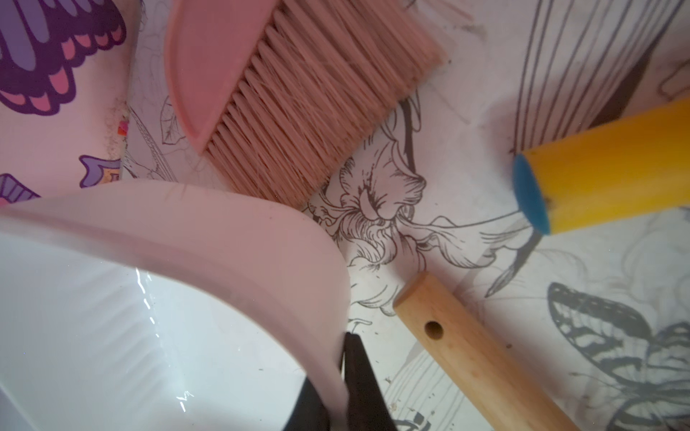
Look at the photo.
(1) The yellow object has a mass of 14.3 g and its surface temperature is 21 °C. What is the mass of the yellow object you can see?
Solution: The yellow object has a mass of 14.3 g.
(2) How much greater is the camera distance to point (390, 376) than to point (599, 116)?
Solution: about 6.9 centimeters
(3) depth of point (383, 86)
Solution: about 9.4 centimeters
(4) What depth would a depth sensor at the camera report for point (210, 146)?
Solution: about 14.0 centimeters
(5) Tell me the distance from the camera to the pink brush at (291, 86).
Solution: about 10.9 centimeters
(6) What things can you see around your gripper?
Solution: White container, pink brush, wooden handle, yellow cylinder with a blue end, pink item with purple butterflies
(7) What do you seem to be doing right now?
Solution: I seem to be gripping or moving a white container by its rim.
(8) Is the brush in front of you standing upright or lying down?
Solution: Lying down
